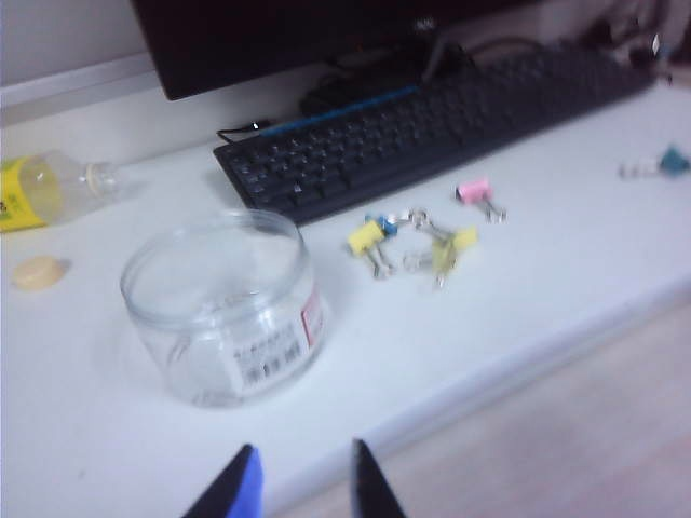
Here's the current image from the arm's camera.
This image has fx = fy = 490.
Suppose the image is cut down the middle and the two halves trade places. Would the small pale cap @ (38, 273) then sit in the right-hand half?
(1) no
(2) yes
(2)
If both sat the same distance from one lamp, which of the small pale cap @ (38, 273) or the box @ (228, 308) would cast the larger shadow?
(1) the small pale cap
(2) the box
(2)
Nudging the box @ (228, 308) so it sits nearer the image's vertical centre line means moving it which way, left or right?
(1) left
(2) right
(2)
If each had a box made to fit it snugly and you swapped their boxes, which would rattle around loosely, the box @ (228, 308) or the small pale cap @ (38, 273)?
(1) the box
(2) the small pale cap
(2)
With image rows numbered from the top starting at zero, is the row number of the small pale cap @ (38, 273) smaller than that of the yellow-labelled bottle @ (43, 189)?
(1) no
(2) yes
(1)
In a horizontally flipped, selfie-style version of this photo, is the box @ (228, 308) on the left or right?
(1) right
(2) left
(1)
